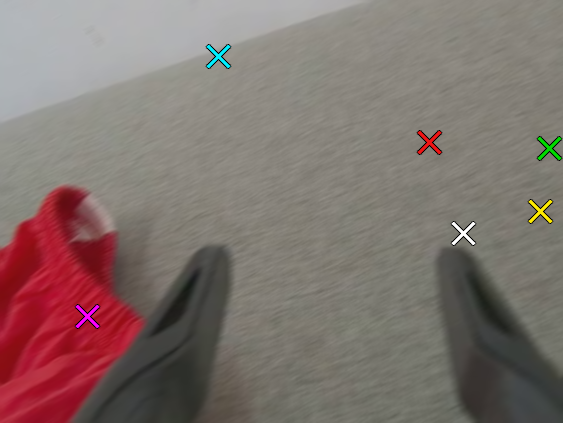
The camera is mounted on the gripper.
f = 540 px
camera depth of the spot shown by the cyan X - 40.8 cm.
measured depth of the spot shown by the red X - 24.4 cm.
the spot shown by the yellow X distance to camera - 19.9 cm.
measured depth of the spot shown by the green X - 21.8 cm.
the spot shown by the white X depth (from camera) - 20.3 cm.
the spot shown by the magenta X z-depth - 21.7 cm.
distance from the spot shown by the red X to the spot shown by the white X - 5.7 cm.
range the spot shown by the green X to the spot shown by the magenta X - 19.8 cm.
